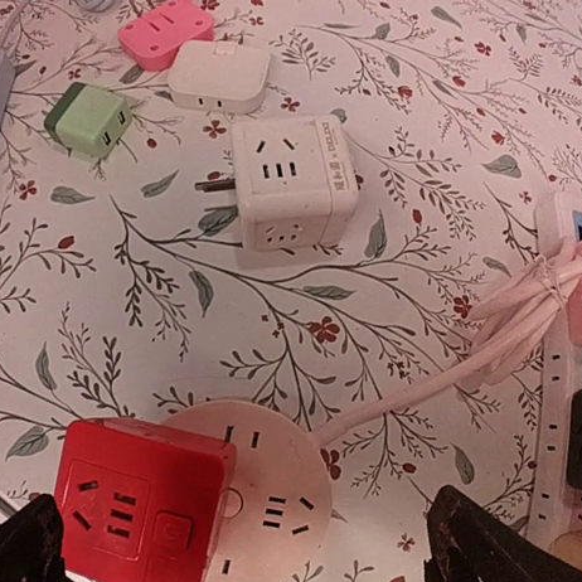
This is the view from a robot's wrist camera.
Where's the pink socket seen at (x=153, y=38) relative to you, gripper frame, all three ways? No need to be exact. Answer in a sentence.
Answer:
In the end effector's own frame, reaching the pink socket seen at (x=153, y=38) takes a move of 6 cm left, 15 cm up and 26 cm forward.
